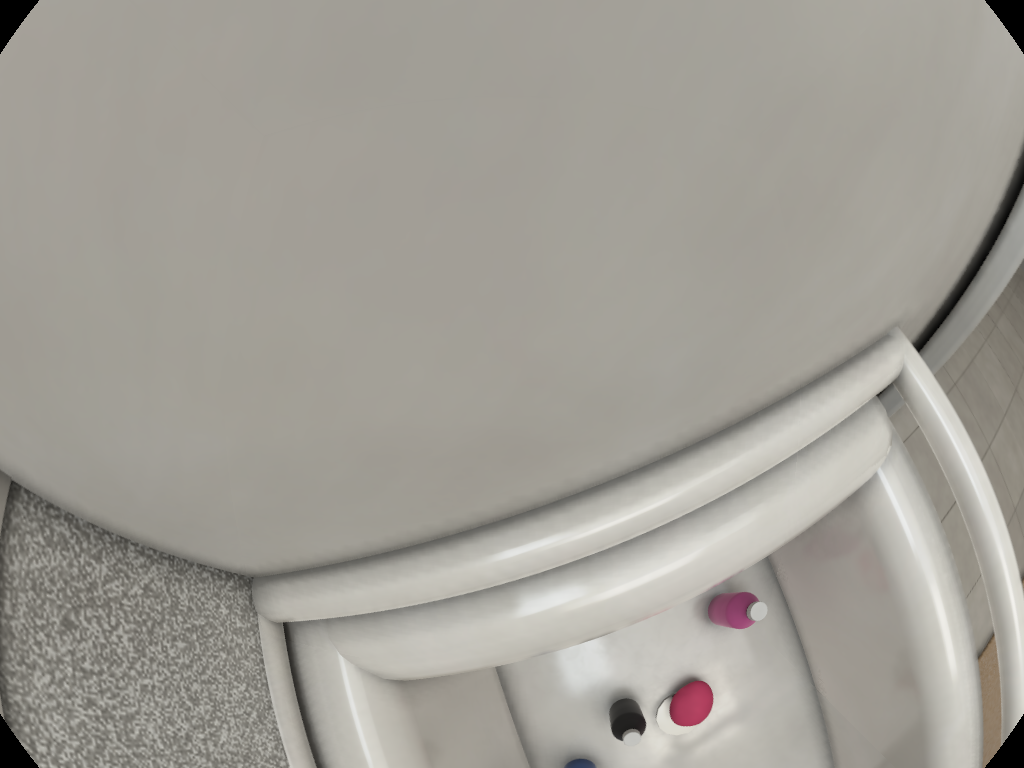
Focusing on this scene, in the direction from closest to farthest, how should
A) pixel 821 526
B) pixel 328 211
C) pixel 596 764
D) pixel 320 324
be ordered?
1. pixel 328 211
2. pixel 320 324
3. pixel 821 526
4. pixel 596 764

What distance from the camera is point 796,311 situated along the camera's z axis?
0.16m

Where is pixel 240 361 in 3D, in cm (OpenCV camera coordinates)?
(-8.2, -0.7, 9.0)

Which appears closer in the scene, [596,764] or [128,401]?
[128,401]

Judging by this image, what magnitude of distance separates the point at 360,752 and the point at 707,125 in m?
0.51

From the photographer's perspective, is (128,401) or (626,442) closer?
(128,401)

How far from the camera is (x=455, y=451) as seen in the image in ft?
0.56

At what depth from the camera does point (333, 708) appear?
0.788 feet

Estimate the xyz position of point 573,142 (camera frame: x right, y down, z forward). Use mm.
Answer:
(14, -55, 71)

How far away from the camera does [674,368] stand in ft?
0.55

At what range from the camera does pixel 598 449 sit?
221 millimetres

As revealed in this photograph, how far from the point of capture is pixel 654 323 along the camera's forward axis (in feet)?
0.44

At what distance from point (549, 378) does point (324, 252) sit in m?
0.10

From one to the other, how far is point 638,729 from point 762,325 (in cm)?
62.0

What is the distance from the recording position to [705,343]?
158 mm

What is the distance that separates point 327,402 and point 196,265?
0.07 metres

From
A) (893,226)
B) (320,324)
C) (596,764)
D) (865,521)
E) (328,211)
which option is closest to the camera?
(328,211)

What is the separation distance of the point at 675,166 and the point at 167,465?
22.7cm

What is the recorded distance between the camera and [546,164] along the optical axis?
7.4cm

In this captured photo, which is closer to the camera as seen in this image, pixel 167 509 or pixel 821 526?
pixel 167 509

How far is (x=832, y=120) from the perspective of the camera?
0.224 feet

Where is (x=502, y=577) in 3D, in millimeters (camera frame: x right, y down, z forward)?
(-8, 155, 266)

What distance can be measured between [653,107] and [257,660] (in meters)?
0.48
